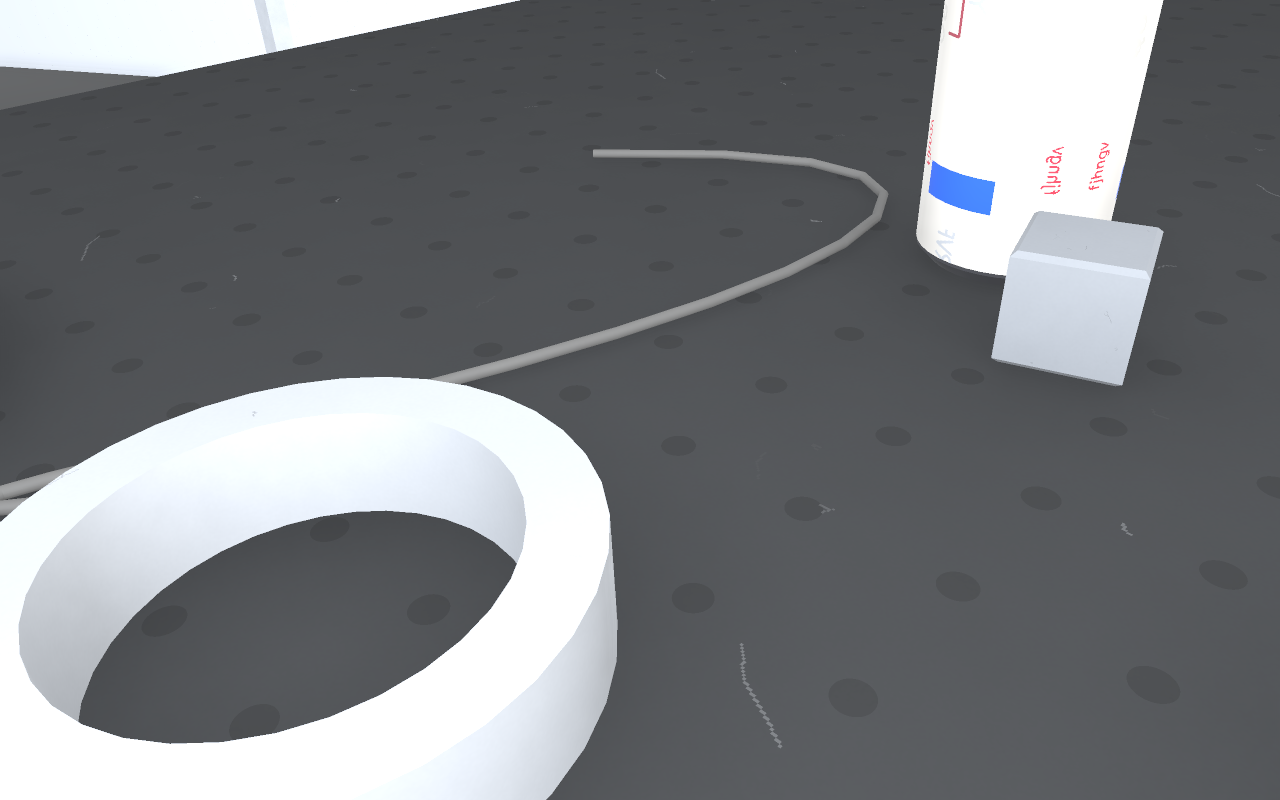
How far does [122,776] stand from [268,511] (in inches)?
3.10

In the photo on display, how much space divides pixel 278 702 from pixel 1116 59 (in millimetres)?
235

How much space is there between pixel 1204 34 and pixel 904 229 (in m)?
0.33

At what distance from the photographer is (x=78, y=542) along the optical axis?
0.16 metres

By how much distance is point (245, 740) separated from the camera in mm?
121

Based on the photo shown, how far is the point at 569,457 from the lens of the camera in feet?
0.56

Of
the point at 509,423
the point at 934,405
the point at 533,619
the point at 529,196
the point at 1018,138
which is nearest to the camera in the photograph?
the point at 533,619

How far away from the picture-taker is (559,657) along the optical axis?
13.2 centimetres

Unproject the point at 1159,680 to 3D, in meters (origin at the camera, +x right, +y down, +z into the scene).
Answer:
(0.083, 0.045, 0.153)

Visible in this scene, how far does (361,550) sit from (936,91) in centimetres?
19.5

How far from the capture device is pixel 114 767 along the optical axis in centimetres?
11.8

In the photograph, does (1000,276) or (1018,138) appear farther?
(1000,276)

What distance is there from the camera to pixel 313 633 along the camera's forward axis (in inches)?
6.66

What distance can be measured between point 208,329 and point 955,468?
0.663ft

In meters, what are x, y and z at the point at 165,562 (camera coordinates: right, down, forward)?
(-0.088, 0.030, 0.179)

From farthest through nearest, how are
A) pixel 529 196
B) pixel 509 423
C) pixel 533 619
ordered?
pixel 529 196 > pixel 509 423 > pixel 533 619

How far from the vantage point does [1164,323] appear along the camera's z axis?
25.2 cm

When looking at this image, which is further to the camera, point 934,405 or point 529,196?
point 529,196

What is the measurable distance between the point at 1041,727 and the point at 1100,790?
0.01 meters

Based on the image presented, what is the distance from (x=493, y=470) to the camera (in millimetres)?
175

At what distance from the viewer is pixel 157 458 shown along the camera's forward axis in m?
0.17

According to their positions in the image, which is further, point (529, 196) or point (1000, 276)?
point (529, 196)

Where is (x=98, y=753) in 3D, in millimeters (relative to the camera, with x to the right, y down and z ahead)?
(-68, 44, 120)
